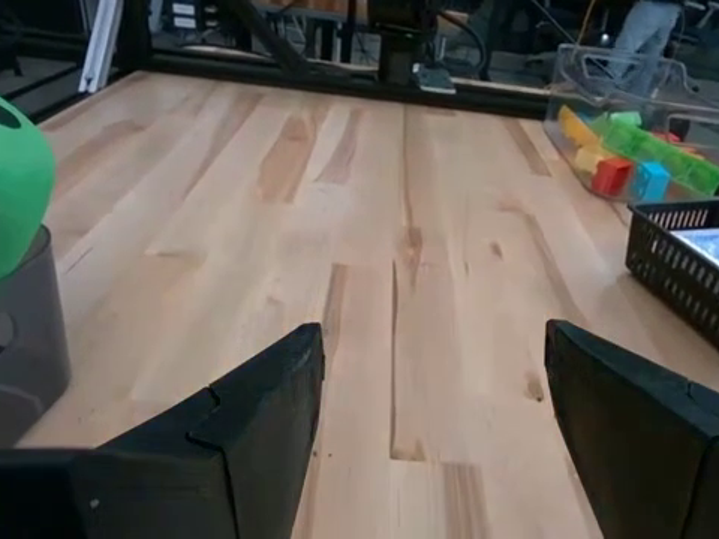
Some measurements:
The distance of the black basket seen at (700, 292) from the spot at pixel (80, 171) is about 50.6 centimetres.
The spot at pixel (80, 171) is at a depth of 44.2 centimetres.
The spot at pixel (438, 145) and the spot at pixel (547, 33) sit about 367.3 centimetres from each other.
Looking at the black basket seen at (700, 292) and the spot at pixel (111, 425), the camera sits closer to the spot at pixel (111, 425).
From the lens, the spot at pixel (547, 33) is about 356.2 centimetres away.
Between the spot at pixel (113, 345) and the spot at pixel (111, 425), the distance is 5.7 centimetres.
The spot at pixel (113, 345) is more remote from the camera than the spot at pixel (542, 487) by 5.5 centimetres.
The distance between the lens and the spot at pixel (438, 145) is 56.9 centimetres.
